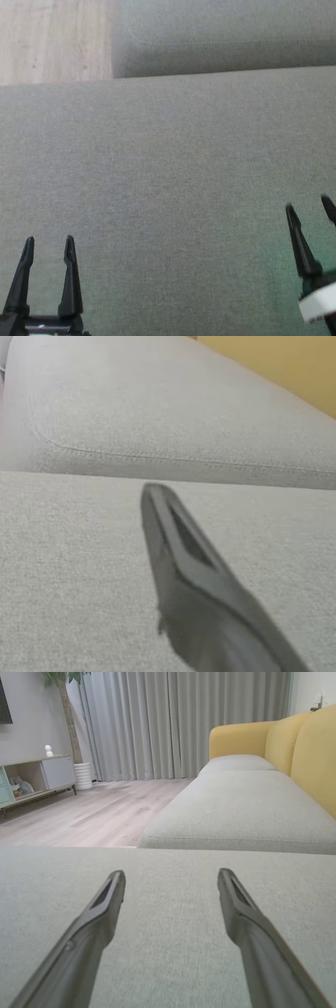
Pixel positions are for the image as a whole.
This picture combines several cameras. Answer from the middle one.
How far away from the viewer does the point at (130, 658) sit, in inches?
10.5 in.
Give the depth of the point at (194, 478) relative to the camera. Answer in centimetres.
69.6 cm.
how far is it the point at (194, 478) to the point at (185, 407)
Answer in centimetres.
14.1 cm.
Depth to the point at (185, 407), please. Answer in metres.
0.786 m.
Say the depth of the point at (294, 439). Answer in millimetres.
775 mm.
